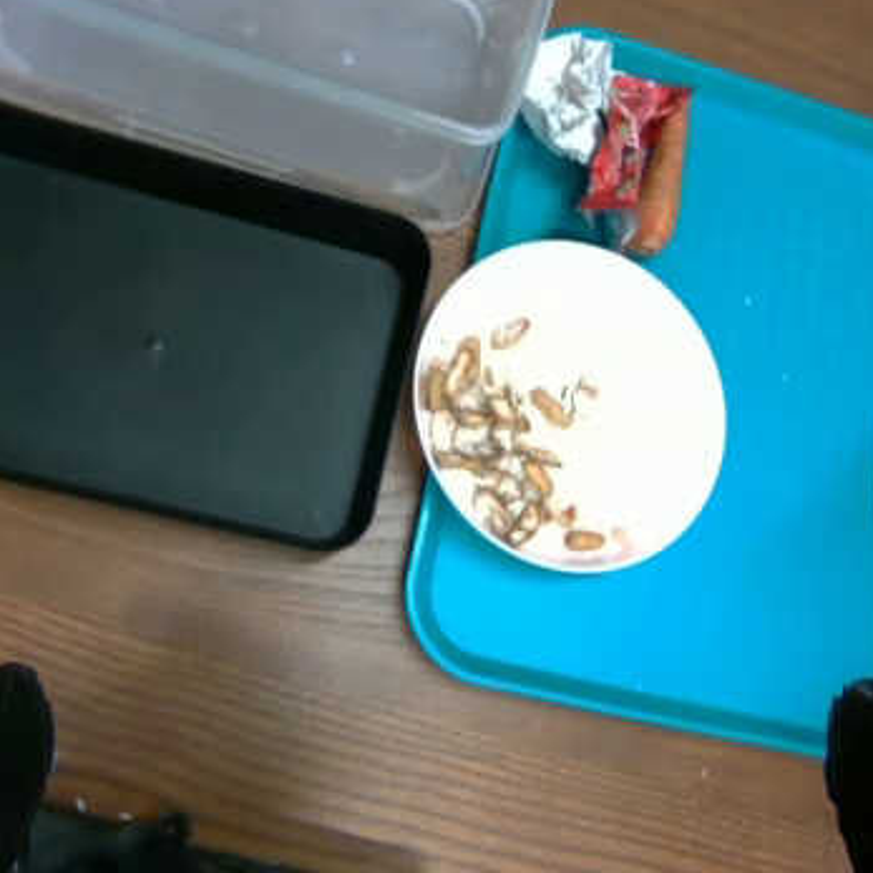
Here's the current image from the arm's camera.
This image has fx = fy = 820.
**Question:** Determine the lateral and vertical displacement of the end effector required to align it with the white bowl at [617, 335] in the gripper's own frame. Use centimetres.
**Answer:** 10.1 to the right; 9.2 down

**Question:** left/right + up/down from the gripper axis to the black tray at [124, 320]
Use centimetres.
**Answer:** 17.2 to the left; 7.2 down

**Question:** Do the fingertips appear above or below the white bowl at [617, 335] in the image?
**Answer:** below

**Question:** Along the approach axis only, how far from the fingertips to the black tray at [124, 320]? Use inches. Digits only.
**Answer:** 13.8

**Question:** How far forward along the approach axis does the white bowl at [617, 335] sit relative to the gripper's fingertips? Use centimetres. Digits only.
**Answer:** 38.0

